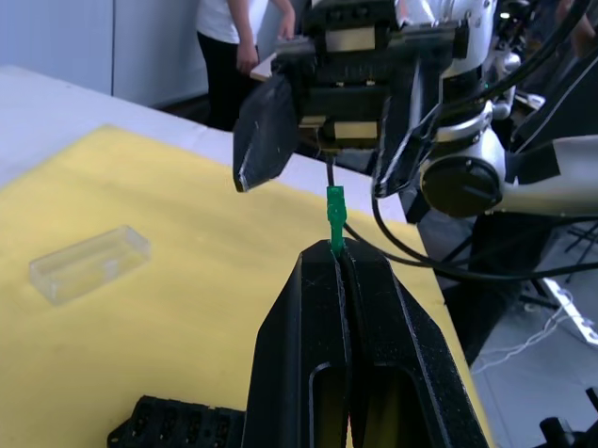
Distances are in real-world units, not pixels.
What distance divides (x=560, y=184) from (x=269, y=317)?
327mm

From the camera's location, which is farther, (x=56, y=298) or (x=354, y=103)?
(x=56, y=298)

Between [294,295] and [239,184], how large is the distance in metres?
0.066

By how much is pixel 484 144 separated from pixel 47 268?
386 mm

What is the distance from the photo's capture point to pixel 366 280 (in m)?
0.072

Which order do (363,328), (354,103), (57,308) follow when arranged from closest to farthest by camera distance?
(363,328) → (354,103) → (57,308)

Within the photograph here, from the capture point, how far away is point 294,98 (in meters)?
0.161

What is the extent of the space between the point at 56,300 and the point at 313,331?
0.320 m

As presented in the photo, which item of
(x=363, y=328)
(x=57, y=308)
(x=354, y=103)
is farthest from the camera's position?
(x=57, y=308)

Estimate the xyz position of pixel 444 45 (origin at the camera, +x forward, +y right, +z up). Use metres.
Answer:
(0.133, 0.052, 0.065)

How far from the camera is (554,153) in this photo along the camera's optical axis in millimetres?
307

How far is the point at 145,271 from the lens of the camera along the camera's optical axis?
354 mm

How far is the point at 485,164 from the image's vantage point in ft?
0.952

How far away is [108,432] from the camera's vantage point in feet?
0.776

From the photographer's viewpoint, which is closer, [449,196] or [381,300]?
[381,300]

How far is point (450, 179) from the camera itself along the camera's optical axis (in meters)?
0.302

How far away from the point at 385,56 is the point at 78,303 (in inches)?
11.92

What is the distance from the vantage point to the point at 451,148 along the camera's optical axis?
0.961 ft

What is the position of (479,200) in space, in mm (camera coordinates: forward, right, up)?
(309, 150, 20)

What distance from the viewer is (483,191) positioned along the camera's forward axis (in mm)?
303

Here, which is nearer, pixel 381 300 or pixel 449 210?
pixel 381 300

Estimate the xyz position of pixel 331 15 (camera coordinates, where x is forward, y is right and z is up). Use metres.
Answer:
(0.141, 0.012, 0.080)

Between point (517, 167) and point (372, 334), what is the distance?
1.044 feet
